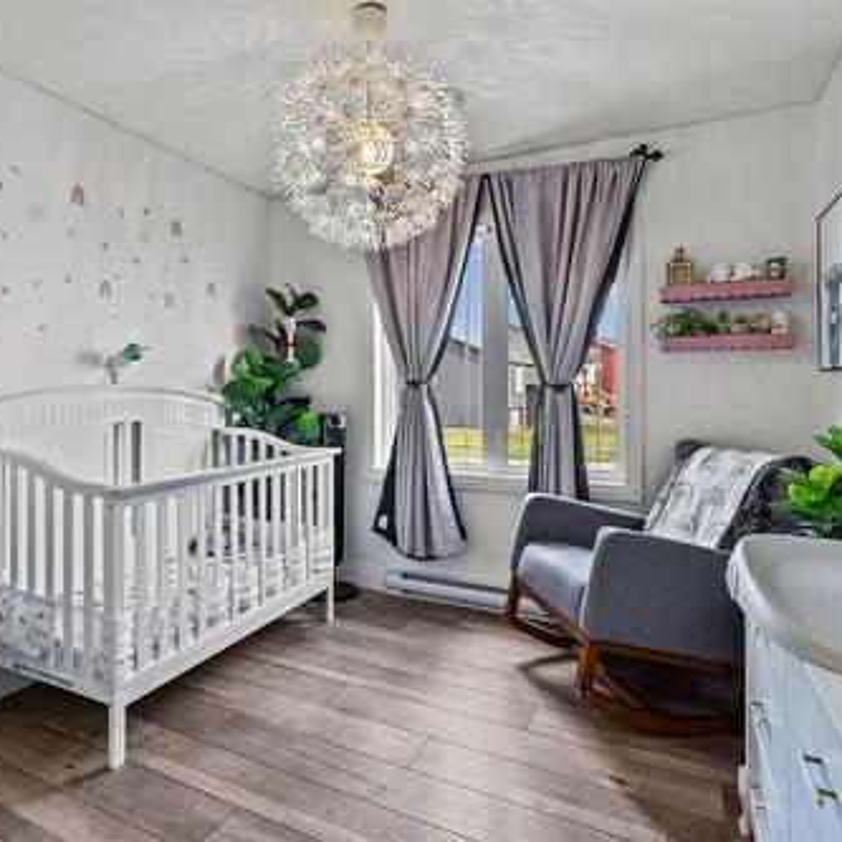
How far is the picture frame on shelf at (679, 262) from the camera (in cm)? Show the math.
Edges: (679, 245), (679, 285)
Real span ≈ 17.8 cm
Span in the image = 285 - 245 = 40 px
Focal length ≈ 600 px
Depth = focal length × real span / span in the image = 600 × 17.8 / 40 = 267.0 cm
